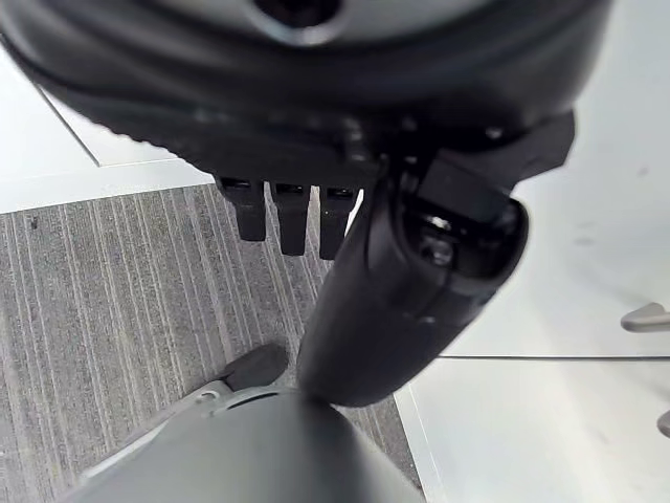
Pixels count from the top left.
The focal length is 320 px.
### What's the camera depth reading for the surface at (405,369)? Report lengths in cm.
6.7 cm

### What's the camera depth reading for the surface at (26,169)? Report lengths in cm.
47.7 cm

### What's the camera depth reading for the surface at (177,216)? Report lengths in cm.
58.6 cm

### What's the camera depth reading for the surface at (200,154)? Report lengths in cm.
6.7 cm

